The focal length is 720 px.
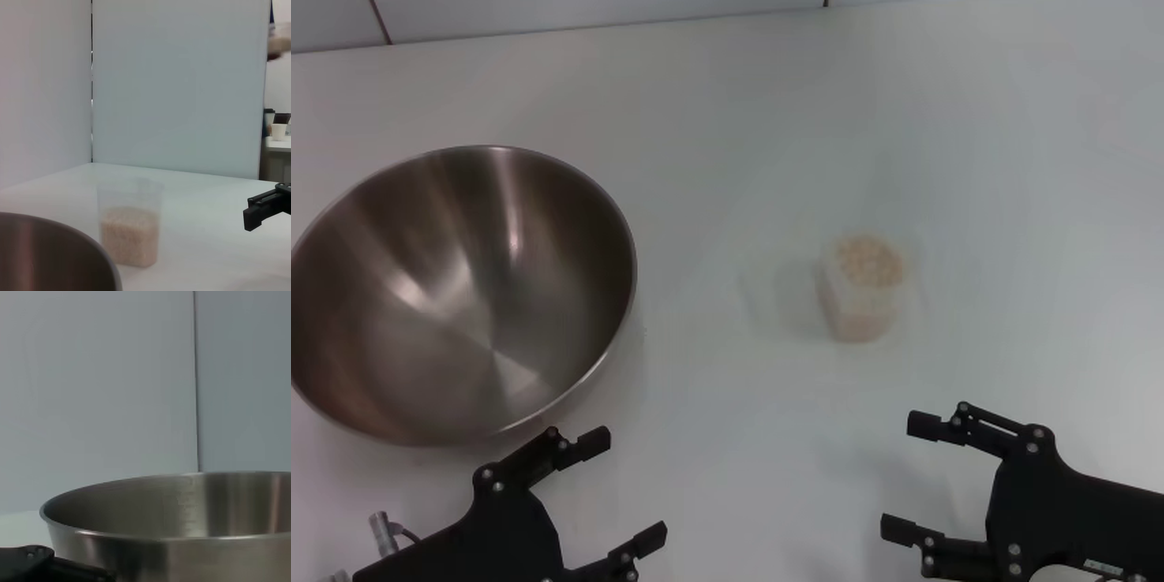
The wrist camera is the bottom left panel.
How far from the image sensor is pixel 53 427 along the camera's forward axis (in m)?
0.915

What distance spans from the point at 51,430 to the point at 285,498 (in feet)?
1.454

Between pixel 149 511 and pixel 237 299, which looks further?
pixel 237 299

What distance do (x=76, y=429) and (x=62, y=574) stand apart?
22.65 inches

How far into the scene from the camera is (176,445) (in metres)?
1.003

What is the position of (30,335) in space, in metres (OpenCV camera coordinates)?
(-0.141, -0.124, 0.889)

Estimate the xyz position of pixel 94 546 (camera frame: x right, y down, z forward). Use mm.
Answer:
(-29, 62, 400)

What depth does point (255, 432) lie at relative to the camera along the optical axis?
0.923 metres

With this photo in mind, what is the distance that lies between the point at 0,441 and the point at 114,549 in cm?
52.1

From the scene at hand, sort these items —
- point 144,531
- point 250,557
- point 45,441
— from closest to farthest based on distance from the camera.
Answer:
point 250,557 → point 144,531 → point 45,441

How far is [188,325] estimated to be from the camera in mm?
994

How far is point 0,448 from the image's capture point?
0.884m

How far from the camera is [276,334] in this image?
2.845 feet

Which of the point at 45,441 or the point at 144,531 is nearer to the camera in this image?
the point at 144,531

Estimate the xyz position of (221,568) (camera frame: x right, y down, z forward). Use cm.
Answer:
(3.9, 6.8, 36.8)

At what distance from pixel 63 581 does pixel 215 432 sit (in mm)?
650

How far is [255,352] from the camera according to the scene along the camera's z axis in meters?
0.902

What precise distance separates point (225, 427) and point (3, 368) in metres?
0.305

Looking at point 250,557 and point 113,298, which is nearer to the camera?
point 250,557

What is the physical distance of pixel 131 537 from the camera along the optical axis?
0.385 m

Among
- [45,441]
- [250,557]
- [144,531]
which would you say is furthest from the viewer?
[45,441]

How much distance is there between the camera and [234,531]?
552 mm

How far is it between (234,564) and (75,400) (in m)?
0.584
